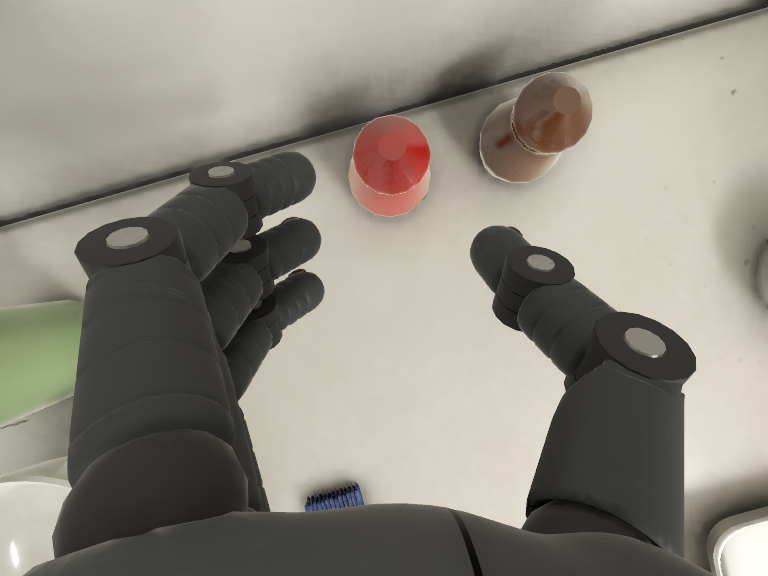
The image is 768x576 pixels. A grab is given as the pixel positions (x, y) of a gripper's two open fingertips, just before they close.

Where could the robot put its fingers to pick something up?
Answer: [[493, 88], [566, 176]]

